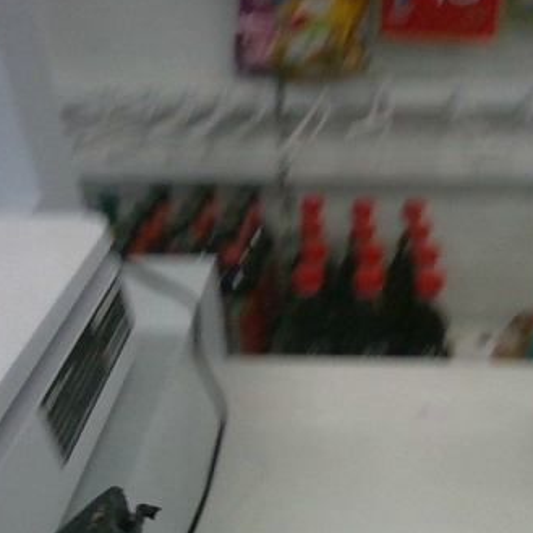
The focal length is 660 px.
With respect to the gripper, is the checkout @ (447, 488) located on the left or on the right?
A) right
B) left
A) right
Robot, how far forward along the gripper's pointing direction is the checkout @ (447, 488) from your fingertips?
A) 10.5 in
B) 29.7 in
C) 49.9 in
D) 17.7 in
A) 10.5 in
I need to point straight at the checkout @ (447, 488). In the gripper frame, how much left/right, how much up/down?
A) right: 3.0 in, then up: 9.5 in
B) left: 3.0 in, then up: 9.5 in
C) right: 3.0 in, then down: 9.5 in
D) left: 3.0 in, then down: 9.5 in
C) right: 3.0 in, then down: 9.5 in
